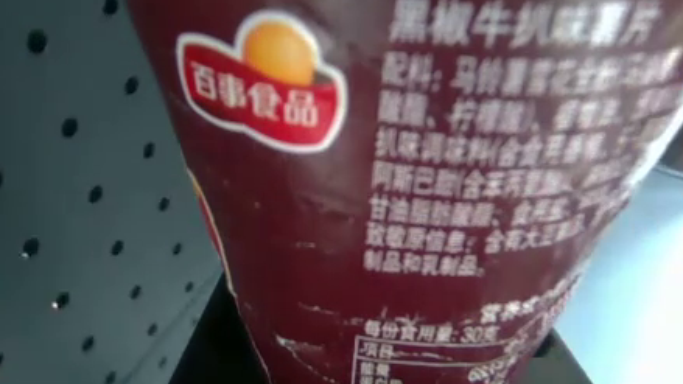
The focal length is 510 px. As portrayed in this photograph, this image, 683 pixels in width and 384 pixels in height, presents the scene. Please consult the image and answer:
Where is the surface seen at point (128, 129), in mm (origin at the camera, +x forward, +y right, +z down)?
(163, -68, -20)

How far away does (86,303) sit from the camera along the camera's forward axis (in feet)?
0.544

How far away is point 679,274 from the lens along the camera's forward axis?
0.352 m

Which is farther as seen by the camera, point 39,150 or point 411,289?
point 39,150

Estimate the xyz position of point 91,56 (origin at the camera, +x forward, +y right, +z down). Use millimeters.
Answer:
(142, -70, -38)

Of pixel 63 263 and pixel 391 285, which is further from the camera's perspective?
pixel 63 263

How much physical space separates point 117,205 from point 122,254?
0.019 meters

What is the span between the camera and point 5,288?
0.134 m

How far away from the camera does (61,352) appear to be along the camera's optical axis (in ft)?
0.528

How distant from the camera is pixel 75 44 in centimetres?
13.6

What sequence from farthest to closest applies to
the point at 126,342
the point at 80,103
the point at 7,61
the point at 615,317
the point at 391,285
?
the point at 615,317 > the point at 126,342 > the point at 80,103 > the point at 7,61 > the point at 391,285

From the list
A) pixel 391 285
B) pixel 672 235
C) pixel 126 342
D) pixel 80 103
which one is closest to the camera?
pixel 391 285

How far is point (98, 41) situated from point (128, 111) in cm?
2.4

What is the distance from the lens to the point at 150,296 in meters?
0.197

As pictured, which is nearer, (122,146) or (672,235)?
(122,146)

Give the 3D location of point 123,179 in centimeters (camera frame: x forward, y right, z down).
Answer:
(16.7, -7.2, -0.4)

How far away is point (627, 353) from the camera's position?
29.7 cm

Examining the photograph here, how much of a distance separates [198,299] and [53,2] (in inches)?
5.66

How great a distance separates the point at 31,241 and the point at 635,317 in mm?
329

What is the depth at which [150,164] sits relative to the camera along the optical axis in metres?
0.178

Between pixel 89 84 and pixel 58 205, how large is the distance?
0.036 metres

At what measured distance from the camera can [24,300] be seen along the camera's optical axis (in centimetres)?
14.1
